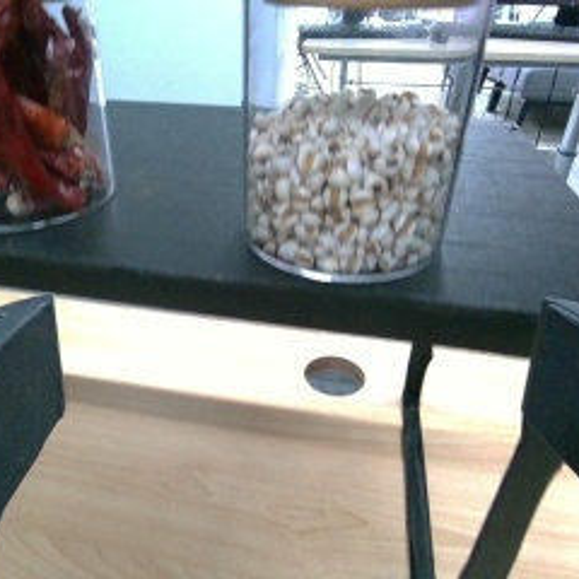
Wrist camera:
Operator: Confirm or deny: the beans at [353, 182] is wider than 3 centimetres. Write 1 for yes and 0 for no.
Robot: 1
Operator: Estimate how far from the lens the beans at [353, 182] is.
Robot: about 13.2 centimetres
